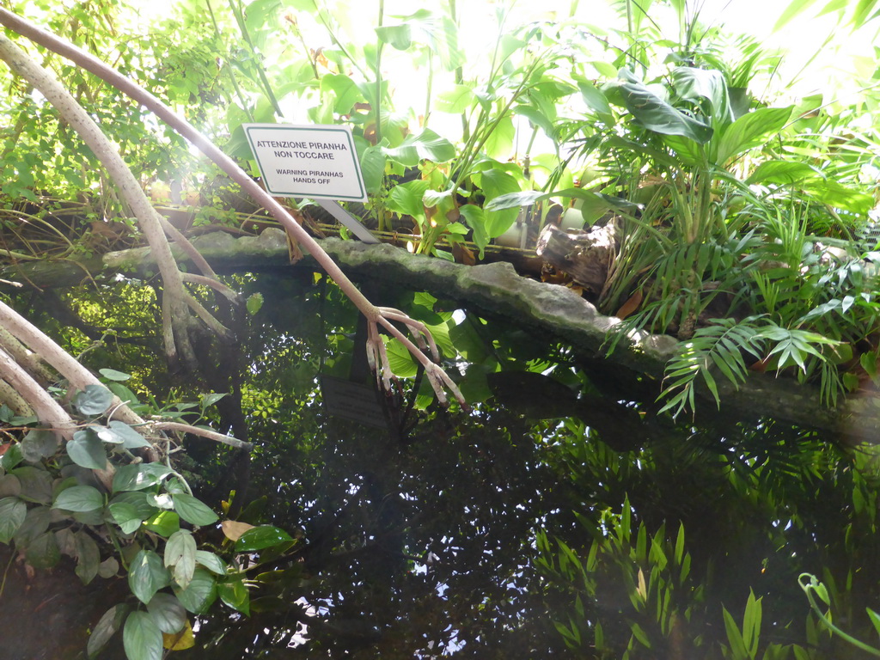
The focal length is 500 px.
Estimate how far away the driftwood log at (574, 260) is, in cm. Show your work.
Edge pixels: (536, 251), (618, 251)
Real span ≈ 27.9 cm
Apparent span = 618 − 536 = 82 px
Distance = focal length × real span ÷ apparent span = 500 × 27.9 ÷ 82 = 170.1 cm
